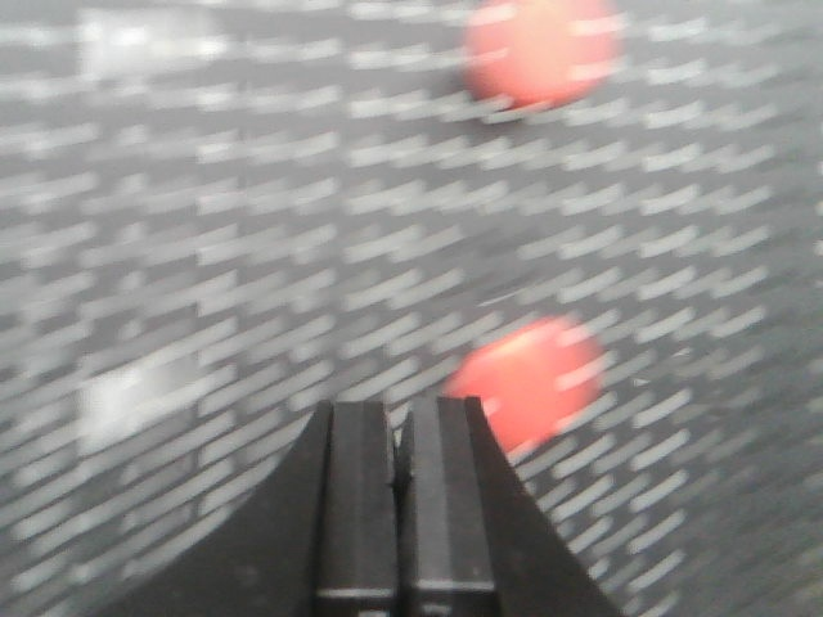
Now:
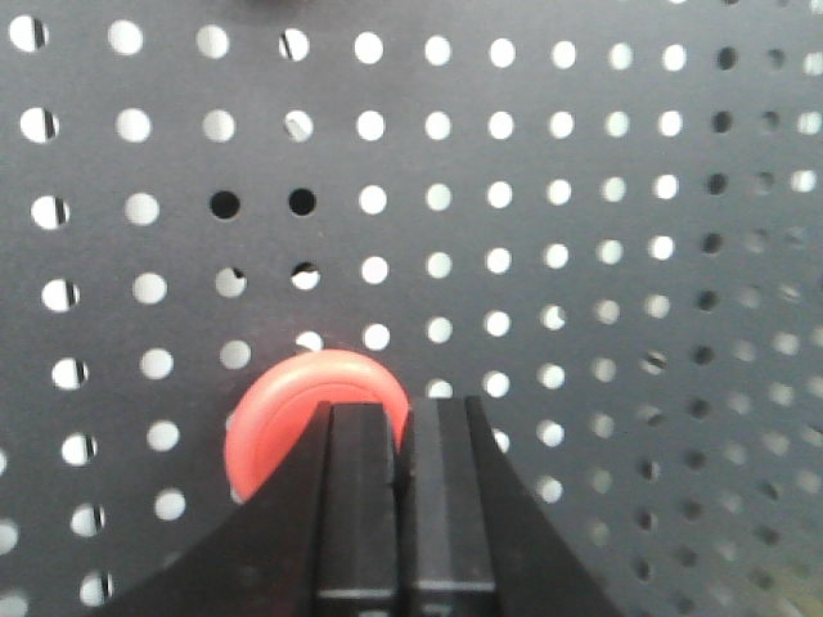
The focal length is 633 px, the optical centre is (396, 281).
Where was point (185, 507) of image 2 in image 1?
hidden
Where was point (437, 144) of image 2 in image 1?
[527, 216]
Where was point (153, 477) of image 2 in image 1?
hidden
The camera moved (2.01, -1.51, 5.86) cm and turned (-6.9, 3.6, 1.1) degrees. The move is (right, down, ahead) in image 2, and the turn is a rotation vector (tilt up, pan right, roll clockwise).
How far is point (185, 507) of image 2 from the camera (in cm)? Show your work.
Match in image 1: hidden, so can't triangulate
Estimated depth ≈ 15.1 cm
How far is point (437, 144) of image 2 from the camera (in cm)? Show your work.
Match in image 1: (527, 216)
Lens distortion: small
With the camera's turn undone = (527, 216) rotated by (6.9, -3.6, -1.1) degrees = (486, 137)
Shift in x = 486 - 437 = 49 px
Pixels from centre = 486 - 396 = 90 px
Depth = (focal length · move right - pixels from centre · move ahead) / shift = (633 · 2.01 - 90 · 5.86) / 49 = (1272.33 - 527.4) / 49 = 744.93 / 49 = 15.2 cm
